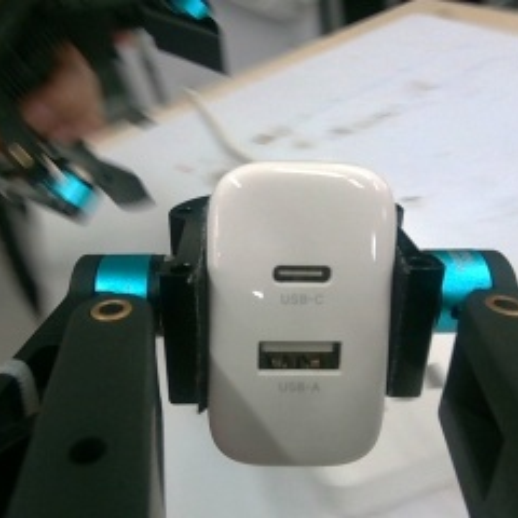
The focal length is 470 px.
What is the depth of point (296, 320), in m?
0.091
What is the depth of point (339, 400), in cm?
9.2
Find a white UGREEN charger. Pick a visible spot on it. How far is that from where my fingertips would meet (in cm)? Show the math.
Where the fingertips would meet: at (280, 285), depth ≈ 11.2 cm
White UGREEN charger: at (303, 214), depth ≈ 9.0 cm
Ahead = object depth - fingertip depth = 9.0 - 11.2 = -2.2 cm
Right of the fingertips ≈ 0.3 cm
Down from the fingertips ≈ -1.5 cm
Total distance = sqrt(ahead^2 + right^2 + down^2) = sqrt((-2.2)^2 + 0.3^2 + (-1.5)^2) = 2.7 cm
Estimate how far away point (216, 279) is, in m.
0.091
